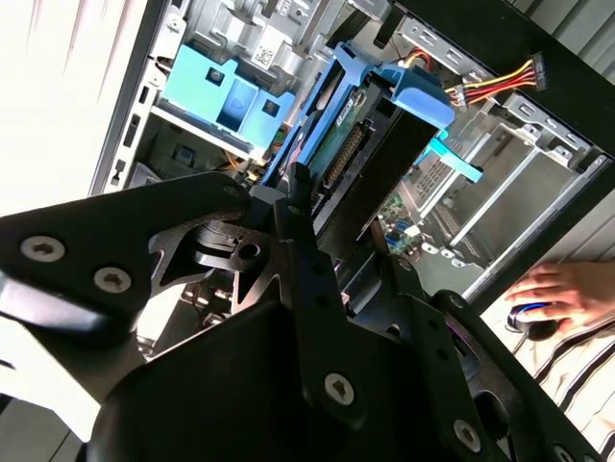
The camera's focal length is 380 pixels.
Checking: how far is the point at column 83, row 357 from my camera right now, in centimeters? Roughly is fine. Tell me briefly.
The point at column 83, row 357 sits about 6 centimeters away.
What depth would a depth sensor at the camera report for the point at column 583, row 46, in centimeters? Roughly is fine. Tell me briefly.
It's roughly 40 centimeters from the lens.
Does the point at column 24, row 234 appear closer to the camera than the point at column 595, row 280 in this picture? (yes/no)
Yes
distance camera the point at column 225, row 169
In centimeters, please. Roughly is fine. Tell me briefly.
Depth: 43 centimeters.
